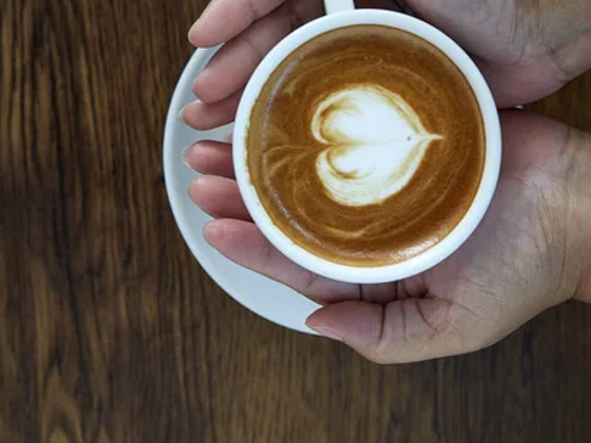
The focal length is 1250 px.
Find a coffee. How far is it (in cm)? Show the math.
Position in the image: (365, 145)
Endpoints: (347, 263), (385, 27)
Span in pixels = √((385 − 347)² + (263 − 27)²) = 239 px
Physical span ≈ 8.6 cm
Distance from the camera = focal length × physical span ÷ span in pixels = 1250 × 8.6 ÷ 239 = 45.0 cm
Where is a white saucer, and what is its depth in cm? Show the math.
Position in the image: (194, 217)
Endpoints: (174, 91), (291, 329)
Span in pixels = √((291 − 174)² + (329 − 91)²) = 265 px
Physical span ≈ 10.4 cm
Distance from the camera = focal length × physical span ÷ span in pixels = 1250 × 10.4 ÷ 265 = 49.1 cm
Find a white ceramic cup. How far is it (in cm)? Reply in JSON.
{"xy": [346, 19], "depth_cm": 43.7}
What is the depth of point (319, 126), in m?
0.451
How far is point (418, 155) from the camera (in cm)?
45.0
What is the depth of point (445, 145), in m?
0.451
